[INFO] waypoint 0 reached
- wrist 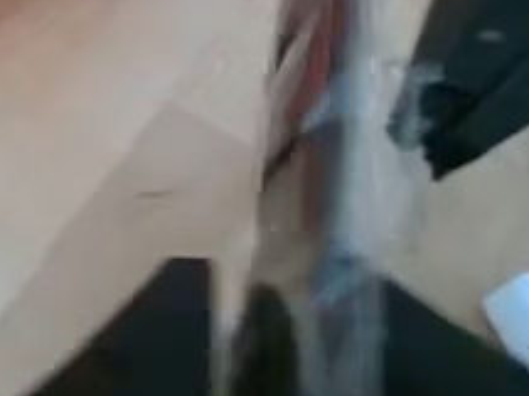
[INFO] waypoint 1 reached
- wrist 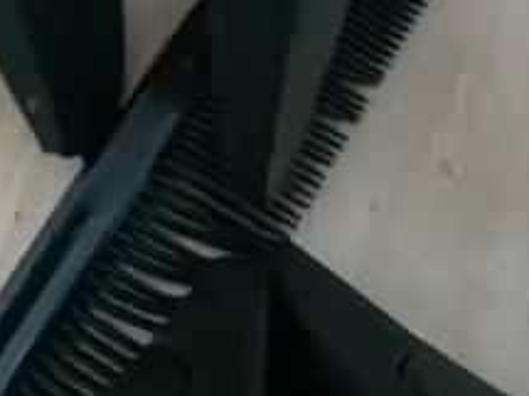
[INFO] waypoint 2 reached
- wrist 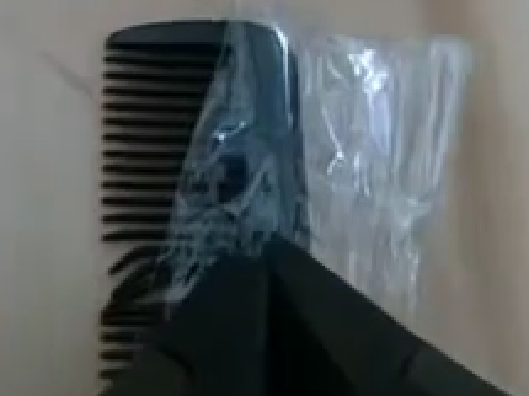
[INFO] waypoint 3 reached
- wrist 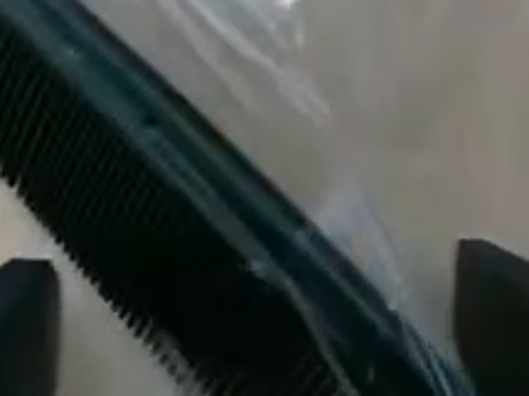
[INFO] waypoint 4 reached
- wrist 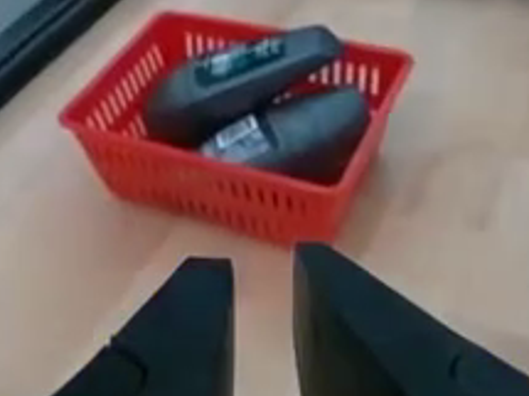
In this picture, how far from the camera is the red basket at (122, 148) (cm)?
38.8 centimeters or so.

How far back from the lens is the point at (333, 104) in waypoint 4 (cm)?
Estimated at 40.7 centimeters.

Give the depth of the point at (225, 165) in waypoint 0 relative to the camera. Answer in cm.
Looks like 19.9 centimeters.

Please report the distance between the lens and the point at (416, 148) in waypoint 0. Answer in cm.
9.3 centimeters from the camera.

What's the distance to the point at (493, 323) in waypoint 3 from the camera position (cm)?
Maybe 9.9 centimeters.

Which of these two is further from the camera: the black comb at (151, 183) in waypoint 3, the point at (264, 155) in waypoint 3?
The point at (264, 155) in waypoint 3.

